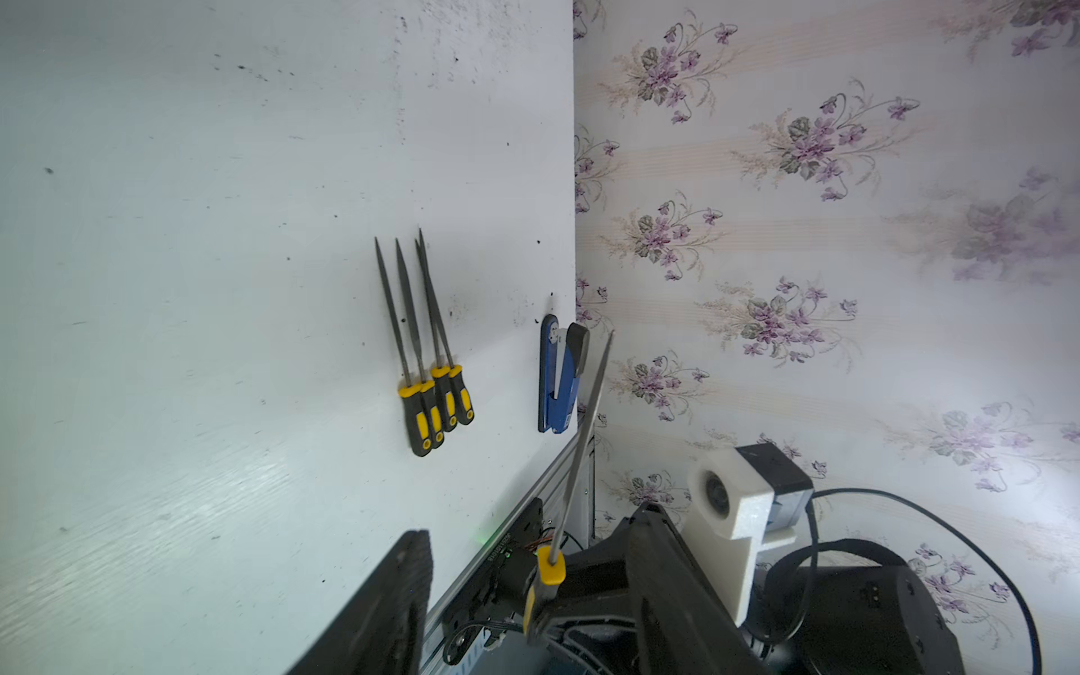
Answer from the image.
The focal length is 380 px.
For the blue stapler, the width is 2 in.
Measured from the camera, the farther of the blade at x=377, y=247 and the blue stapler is the blue stapler.
